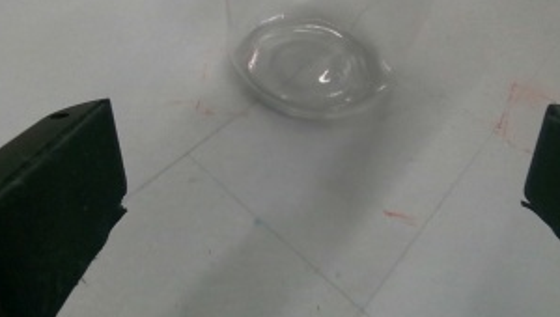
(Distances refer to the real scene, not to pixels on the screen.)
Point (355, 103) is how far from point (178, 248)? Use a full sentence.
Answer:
Taking depth into account, point (178, 248) and point (355, 103) are 10.4 centimetres apart.
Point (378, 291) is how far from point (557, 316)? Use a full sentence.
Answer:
The actual distance between point (557, 316) and point (378, 291) is close to 6.8 centimetres.
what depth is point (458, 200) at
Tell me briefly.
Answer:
The range from the camera to point (458, 200) is 16.8 centimetres.
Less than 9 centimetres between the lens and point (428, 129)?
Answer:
no
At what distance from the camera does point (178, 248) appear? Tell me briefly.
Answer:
Point (178, 248) appears at a camera distance of 14.8 centimetres.
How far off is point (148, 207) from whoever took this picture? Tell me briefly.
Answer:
The distance between the lens and point (148, 207) is 15.6 centimetres.
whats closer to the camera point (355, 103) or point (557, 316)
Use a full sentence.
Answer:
Between point (355, 103) and point (557, 316), the lens is nearest to point (557, 316).
